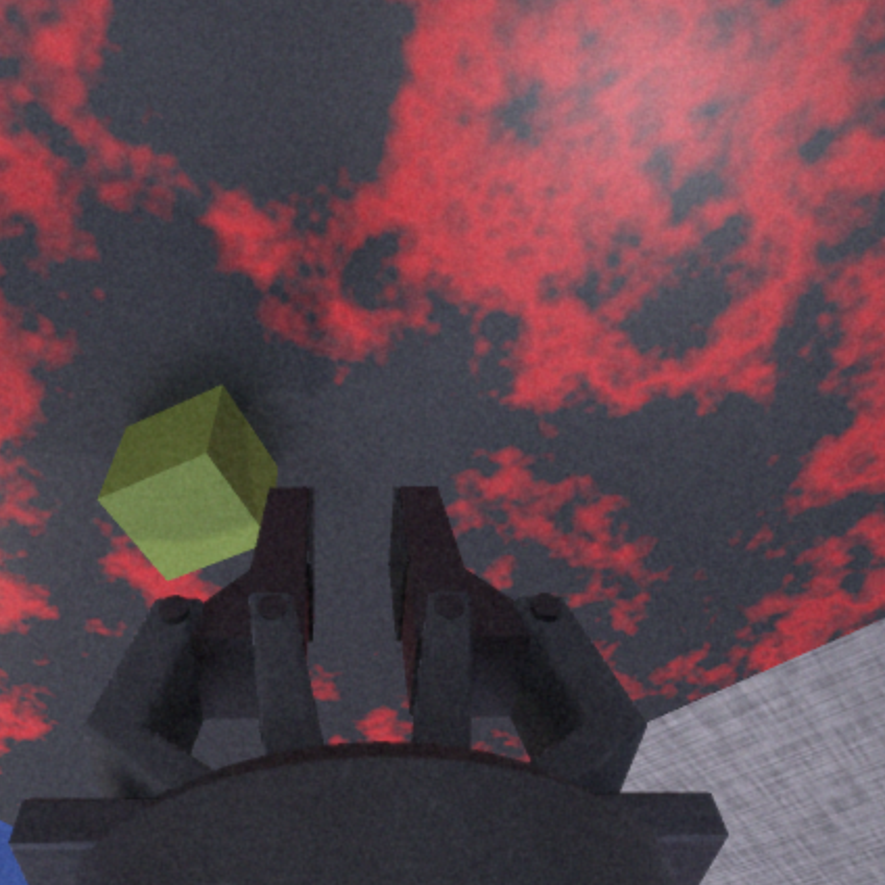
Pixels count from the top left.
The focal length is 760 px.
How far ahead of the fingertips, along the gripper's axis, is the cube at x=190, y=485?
2.7 centimetres
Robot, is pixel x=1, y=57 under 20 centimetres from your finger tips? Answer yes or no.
yes
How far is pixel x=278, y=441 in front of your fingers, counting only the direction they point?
5.7 centimetres
